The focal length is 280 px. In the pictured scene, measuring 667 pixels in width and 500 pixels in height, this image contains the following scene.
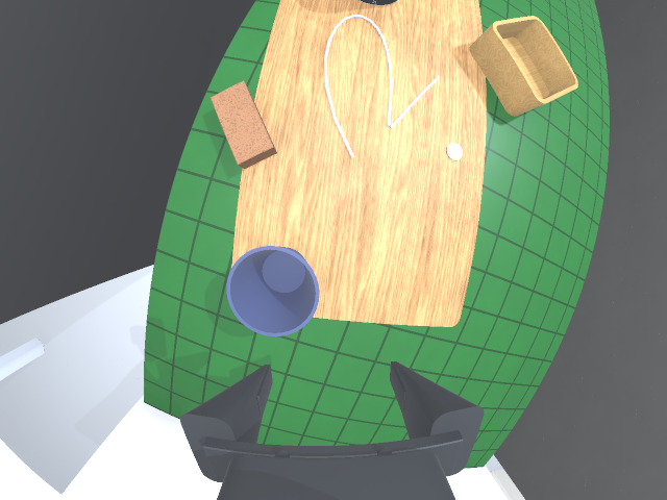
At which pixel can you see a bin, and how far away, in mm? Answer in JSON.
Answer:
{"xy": [532, 58], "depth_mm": 268}

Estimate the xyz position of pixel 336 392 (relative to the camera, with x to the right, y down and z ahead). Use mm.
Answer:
(3, 177, 318)

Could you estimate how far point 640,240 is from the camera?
26.2 centimetres

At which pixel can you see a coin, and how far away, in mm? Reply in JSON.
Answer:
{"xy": [454, 151], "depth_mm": 285}

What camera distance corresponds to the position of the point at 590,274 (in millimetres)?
365

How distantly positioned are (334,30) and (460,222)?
270 millimetres

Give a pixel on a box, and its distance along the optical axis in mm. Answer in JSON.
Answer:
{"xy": [243, 125], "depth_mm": 244}

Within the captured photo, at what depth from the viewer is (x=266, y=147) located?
24.8 centimetres

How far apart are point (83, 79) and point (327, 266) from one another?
0.58m

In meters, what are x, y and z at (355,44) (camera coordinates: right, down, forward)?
(0.026, -0.239, 0.264)

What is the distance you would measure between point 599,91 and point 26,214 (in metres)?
1.07

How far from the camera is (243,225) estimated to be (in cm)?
28.5

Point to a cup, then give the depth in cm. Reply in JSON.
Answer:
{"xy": [273, 291], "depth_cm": 29.0}

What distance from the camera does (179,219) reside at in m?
0.28

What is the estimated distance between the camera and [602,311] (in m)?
0.32

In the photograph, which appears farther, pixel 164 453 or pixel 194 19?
pixel 194 19

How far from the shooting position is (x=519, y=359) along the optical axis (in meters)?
0.33

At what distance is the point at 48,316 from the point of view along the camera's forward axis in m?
1.04

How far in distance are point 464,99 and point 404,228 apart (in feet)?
0.59

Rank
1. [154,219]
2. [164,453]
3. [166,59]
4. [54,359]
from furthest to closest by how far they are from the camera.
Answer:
[54,359]
[154,219]
[166,59]
[164,453]
